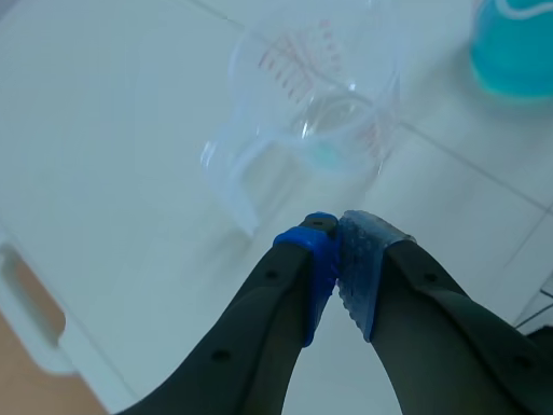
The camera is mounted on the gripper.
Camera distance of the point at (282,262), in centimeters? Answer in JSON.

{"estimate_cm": 9.9}

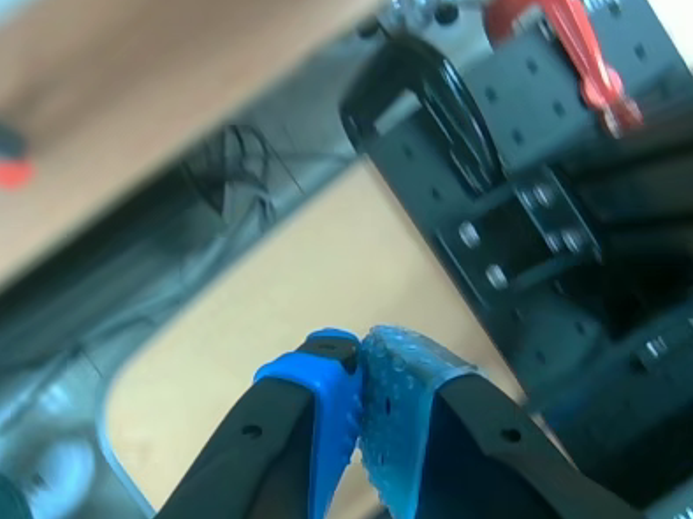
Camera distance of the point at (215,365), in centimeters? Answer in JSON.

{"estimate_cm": 42.2}

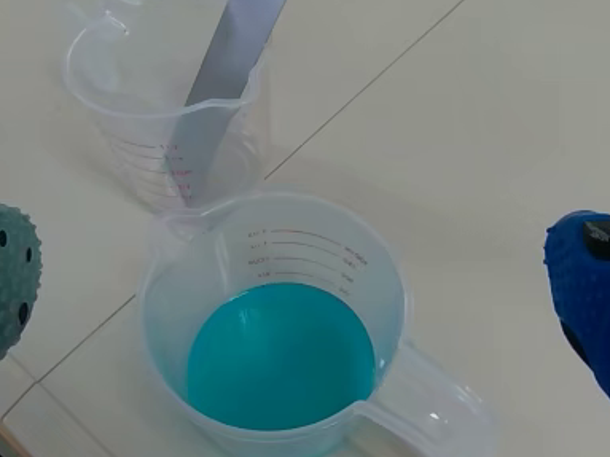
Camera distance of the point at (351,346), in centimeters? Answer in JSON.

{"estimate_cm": 27.3}

